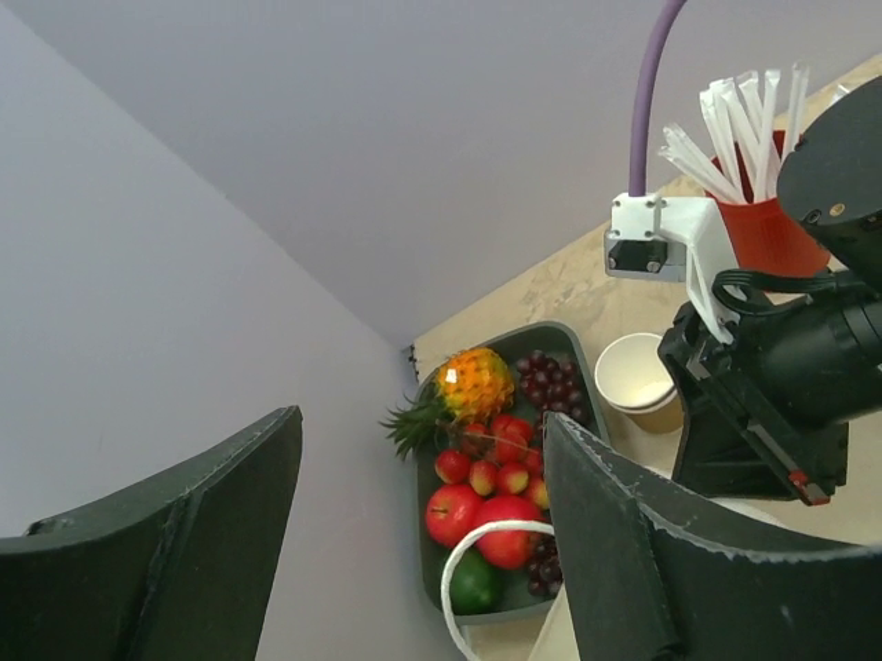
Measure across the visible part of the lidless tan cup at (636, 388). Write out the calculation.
True size ≈ 11.1 cm
Edge pixels: (621, 336), (649, 433)
Size in the image = √((649 − 621)² + (433 − 336)²) = 101 px
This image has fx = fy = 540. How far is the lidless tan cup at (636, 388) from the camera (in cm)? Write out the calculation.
Depth = focal length × true size / size in the image = 540 × 11.1 / 101 = 59.3 cm
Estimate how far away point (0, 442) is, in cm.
34.8
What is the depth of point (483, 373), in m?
0.692
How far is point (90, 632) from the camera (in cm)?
6.0
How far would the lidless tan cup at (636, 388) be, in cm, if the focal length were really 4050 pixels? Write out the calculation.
Depth = focal length × true size / size in the image = 4050 × 11.1 / 101 = 445.1 cm
